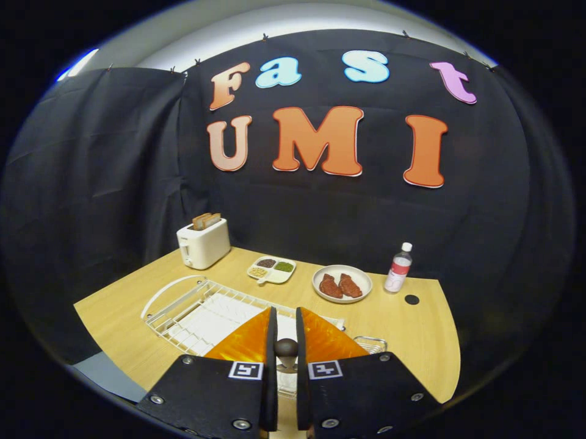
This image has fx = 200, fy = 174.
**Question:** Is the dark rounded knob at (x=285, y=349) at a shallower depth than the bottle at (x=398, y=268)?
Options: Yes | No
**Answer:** Yes

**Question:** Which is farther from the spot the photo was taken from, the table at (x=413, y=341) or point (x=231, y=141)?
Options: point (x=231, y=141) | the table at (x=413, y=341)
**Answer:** point (x=231, y=141)

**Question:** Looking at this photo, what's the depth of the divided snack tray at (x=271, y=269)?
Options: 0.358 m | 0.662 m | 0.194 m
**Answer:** 0.662 m

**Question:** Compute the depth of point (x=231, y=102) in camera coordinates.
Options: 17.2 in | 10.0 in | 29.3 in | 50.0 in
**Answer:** 29.3 in

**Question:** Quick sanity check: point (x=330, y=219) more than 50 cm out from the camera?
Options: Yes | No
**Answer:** Yes

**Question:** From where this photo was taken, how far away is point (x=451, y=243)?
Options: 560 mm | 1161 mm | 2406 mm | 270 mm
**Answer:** 560 mm

